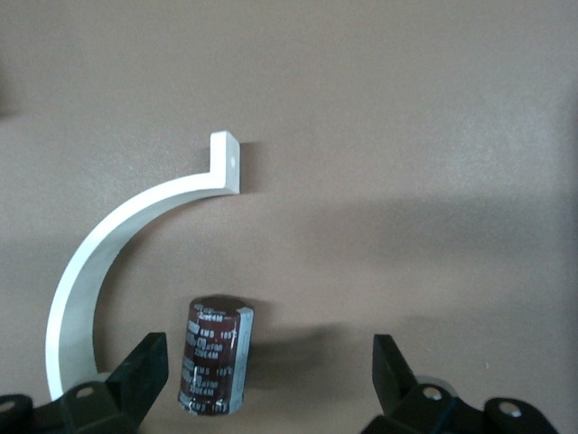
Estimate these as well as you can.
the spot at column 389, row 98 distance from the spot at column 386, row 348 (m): 0.114
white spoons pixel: Not found
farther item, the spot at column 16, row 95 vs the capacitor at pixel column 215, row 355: spot at column 16, row 95
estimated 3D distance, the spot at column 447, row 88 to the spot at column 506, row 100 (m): 0.028
